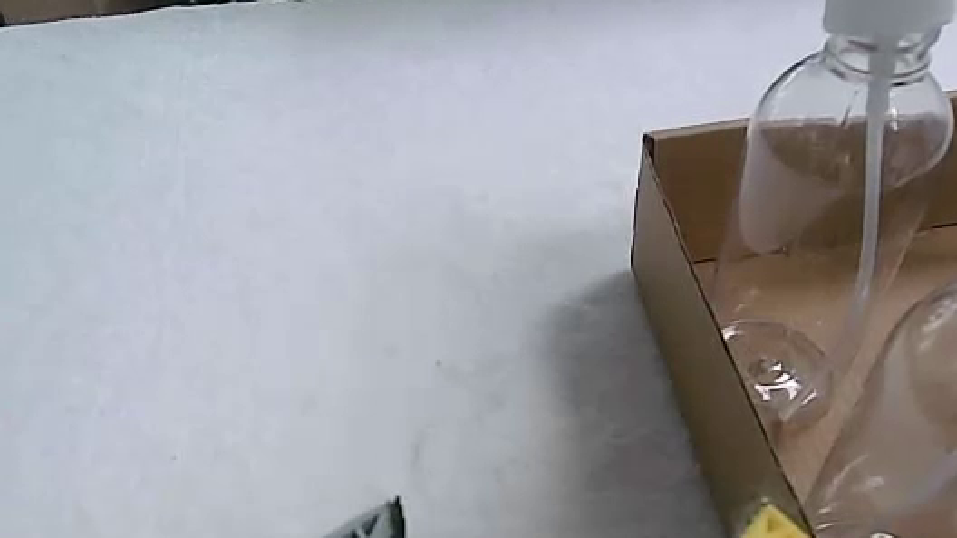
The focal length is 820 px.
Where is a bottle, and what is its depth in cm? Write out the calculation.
Pixel: (849, 136)
Edges: (746, 135), (929, 199)
Size in pixels = sqrt((929 - 746)^2 + (199 - 135)^2) = 194 px
True size ≈ 4.4 cm
Depth = focal length * true size / size in pixels = 820 * 4.4 / 194 = 18.6 cm
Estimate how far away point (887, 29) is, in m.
0.17
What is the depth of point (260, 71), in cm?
41.7
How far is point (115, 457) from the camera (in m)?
0.27
